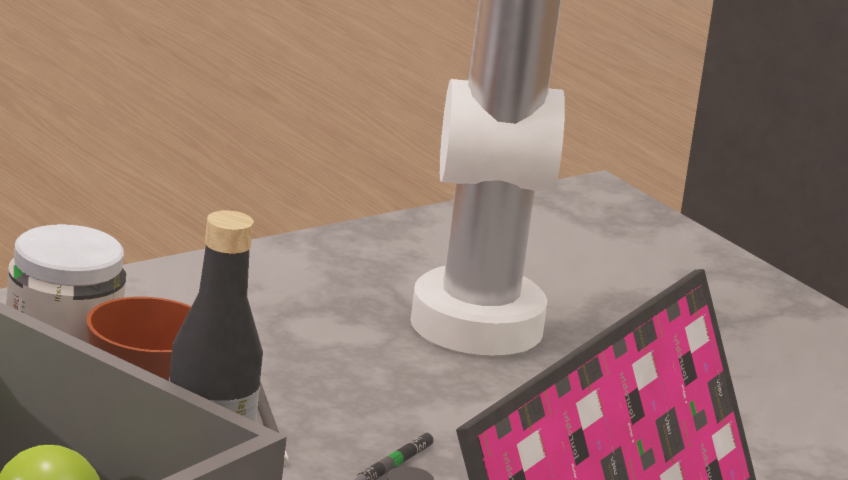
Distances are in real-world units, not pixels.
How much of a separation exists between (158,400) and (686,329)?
358 millimetres

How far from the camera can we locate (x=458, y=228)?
2634 mm

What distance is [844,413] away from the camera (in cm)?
262.5

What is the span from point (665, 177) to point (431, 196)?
1.214 ft

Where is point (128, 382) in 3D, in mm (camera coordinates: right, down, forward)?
(-194, 94, 2280)

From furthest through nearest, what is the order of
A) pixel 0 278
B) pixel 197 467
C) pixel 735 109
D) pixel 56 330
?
pixel 0 278 > pixel 735 109 > pixel 56 330 > pixel 197 467

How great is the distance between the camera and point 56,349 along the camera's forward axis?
2.31m

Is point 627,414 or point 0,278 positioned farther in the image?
point 0,278

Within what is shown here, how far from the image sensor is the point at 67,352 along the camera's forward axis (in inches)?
90.90

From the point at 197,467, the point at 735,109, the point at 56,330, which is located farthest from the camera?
the point at 735,109

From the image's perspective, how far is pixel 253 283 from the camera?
2720 millimetres

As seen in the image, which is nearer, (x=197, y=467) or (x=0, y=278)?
(x=197, y=467)

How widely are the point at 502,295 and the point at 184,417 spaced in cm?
45.2

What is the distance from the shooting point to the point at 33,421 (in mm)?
2347

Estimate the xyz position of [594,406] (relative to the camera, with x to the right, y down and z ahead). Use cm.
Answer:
(10.9, 10.7, 222.1)

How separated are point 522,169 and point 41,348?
17.48 inches

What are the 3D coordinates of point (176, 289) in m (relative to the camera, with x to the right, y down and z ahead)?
(-0.192, 0.038, 2.694)

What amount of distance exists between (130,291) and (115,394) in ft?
1.30

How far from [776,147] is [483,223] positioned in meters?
0.93

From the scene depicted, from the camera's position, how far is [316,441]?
248.4cm

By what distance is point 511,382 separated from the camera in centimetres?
260.9

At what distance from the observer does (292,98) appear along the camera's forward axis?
5.04 metres
